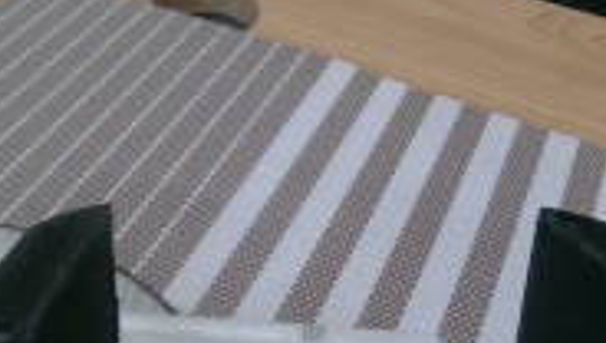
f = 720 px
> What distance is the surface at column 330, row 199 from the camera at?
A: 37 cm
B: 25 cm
B
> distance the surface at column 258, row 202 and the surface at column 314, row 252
3 cm
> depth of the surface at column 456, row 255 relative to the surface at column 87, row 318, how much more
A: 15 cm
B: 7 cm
A
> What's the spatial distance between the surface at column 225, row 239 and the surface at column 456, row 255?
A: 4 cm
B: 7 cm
B
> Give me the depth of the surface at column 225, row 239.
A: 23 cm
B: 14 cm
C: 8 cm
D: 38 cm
A
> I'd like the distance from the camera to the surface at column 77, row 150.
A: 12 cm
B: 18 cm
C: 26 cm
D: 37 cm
C
